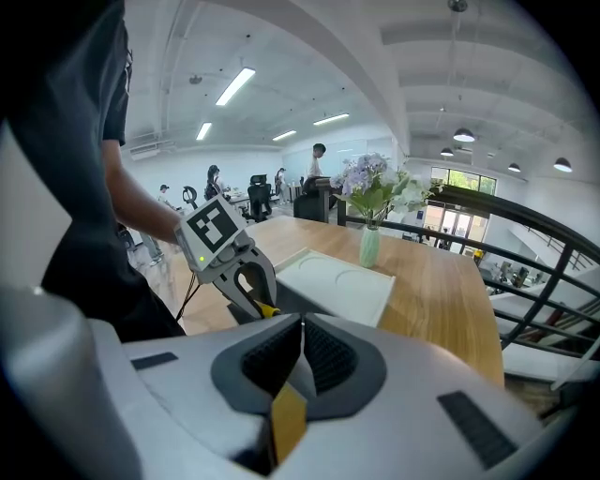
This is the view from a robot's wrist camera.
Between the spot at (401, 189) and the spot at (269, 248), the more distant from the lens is the spot at (269, 248).
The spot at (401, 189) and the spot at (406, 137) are 5.587m apart.
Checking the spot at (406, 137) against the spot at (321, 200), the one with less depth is the spot at (321, 200).
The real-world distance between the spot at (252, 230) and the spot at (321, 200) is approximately 0.494m.
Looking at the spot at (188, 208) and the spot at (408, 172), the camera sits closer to the spot at (408, 172).
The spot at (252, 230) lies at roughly 0.869m from the camera.
